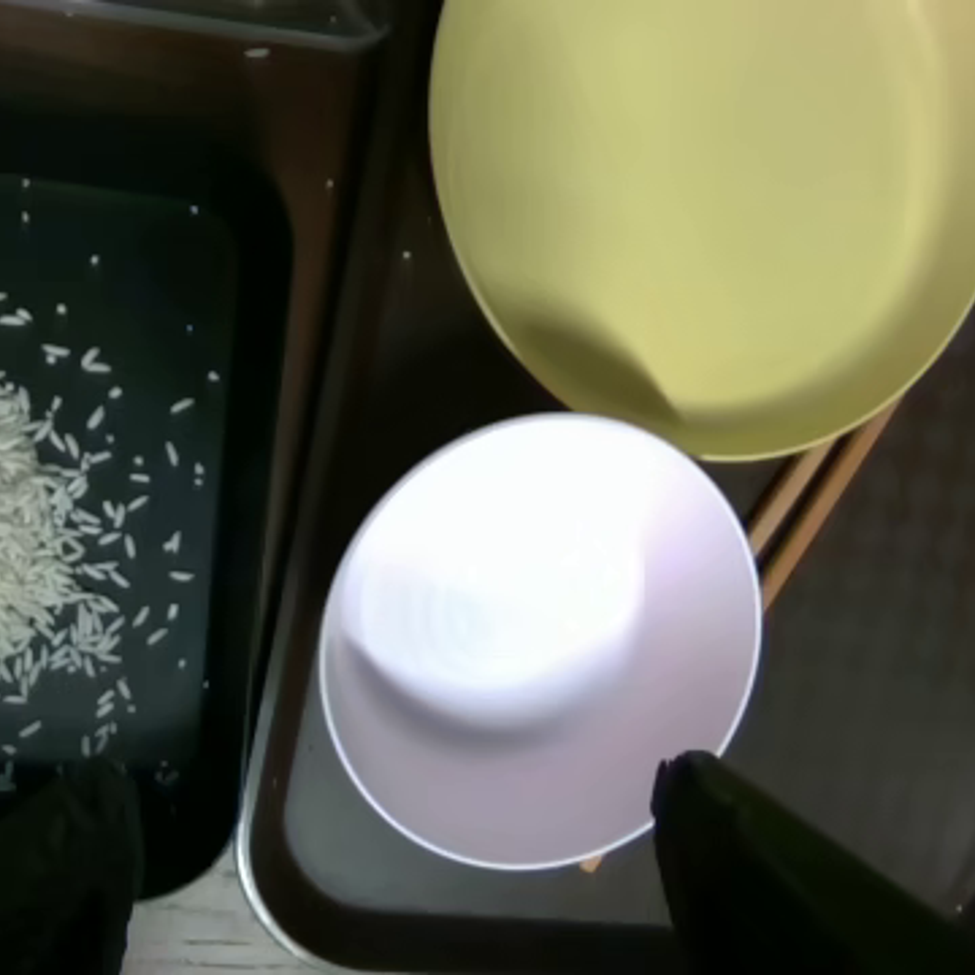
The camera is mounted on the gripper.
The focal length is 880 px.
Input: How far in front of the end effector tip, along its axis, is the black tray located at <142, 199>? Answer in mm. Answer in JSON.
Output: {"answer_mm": 169}
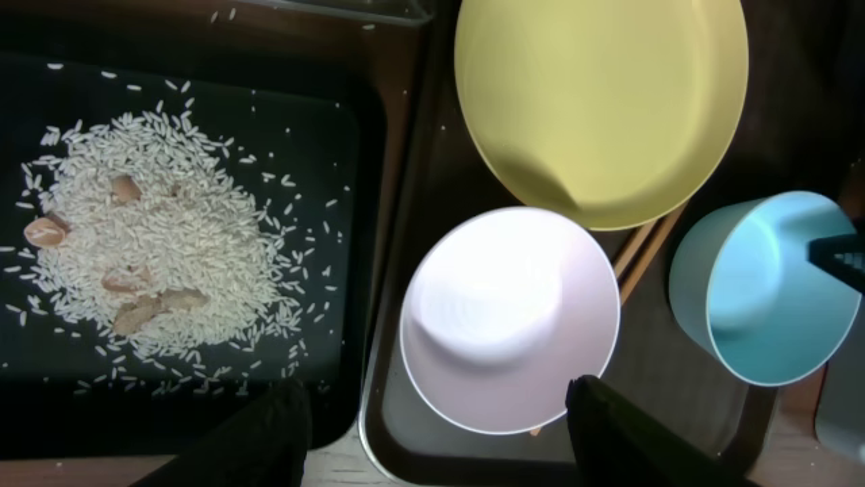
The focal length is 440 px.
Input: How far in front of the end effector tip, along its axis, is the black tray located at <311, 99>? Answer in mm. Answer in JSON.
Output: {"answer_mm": 170}
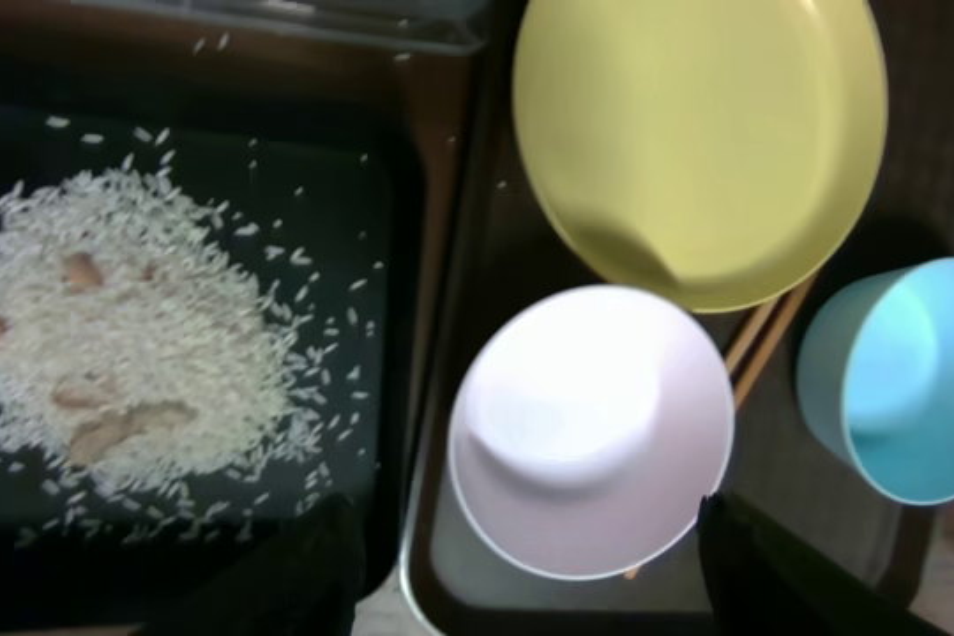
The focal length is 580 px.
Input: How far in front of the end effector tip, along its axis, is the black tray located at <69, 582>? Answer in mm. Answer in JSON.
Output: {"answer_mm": 80}
